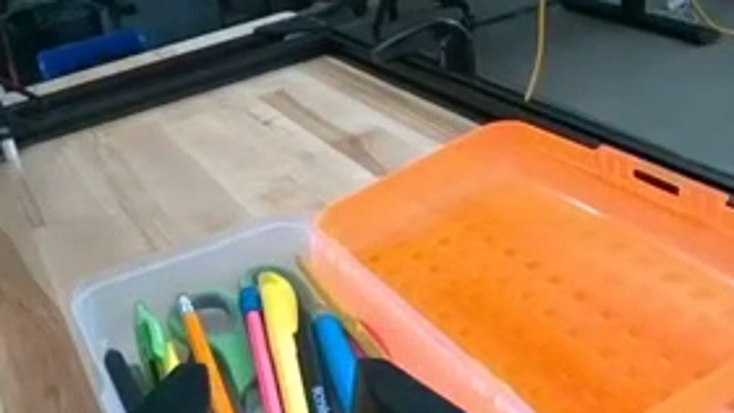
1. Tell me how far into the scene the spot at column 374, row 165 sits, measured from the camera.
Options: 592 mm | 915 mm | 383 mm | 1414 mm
592 mm
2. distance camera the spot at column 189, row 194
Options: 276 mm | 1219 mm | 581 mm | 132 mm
581 mm
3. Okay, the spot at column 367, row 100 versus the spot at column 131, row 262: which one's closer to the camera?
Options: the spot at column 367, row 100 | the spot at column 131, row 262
the spot at column 131, row 262
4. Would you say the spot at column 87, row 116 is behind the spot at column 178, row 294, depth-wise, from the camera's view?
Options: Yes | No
Yes
